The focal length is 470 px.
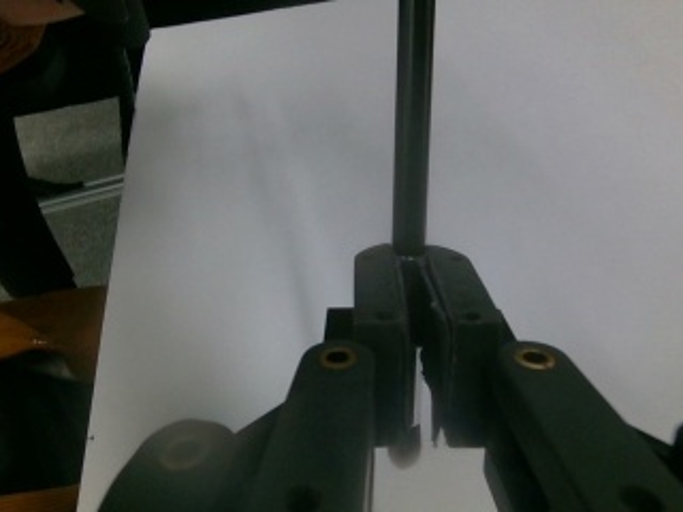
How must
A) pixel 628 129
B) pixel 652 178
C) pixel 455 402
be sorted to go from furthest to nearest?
pixel 628 129 > pixel 652 178 > pixel 455 402

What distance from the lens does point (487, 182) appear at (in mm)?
282

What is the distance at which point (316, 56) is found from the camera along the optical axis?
398 millimetres

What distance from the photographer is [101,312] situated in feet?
1.349

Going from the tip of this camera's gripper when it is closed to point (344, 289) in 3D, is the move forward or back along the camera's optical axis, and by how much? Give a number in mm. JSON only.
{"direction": "forward", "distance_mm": 134}

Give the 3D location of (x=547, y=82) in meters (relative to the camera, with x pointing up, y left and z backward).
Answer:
(0.131, -0.155, -0.339)

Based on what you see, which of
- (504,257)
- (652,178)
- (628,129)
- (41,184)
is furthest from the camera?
(41,184)

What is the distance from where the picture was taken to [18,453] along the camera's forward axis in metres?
0.258

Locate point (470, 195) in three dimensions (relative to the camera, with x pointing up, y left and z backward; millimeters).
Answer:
(37, -78, -277)

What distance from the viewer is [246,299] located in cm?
24.9

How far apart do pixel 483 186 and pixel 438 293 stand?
8.66 inches

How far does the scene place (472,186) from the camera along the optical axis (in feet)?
0.922

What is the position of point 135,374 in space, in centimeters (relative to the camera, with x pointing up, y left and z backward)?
(-5.7, 9.9, -22.9)

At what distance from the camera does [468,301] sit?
0.074m

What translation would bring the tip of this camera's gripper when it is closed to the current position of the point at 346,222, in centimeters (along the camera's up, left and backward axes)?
(2.6, 1.1, -16.3)

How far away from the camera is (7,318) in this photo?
0.318m

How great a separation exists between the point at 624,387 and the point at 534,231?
9.4cm

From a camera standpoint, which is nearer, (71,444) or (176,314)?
(176,314)

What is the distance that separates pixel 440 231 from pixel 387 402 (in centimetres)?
19.9

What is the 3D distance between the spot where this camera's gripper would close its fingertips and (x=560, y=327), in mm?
141

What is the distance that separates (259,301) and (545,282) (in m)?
0.149

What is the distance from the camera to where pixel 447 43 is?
0.388 m

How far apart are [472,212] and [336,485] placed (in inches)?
9.45

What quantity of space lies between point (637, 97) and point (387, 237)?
0.217 m

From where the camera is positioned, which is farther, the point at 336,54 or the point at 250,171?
the point at 336,54

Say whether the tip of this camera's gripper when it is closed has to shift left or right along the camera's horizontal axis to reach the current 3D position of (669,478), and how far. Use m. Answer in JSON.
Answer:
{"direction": "right", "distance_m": 0.018}

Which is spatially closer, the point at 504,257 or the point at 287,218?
the point at 504,257
